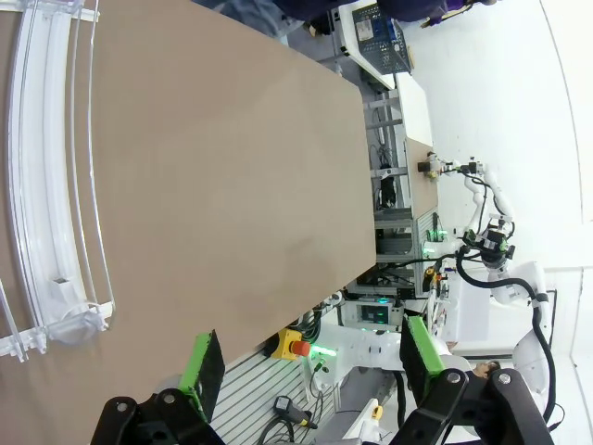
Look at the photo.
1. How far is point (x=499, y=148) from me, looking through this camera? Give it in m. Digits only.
3.653
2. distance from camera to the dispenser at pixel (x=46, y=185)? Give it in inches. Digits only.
10.7
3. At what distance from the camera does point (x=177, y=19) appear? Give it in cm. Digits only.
41.0
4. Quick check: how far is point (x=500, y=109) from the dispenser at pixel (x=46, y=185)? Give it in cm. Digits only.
458.8
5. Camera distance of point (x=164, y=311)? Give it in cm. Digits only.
41.2
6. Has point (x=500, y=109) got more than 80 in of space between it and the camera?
yes
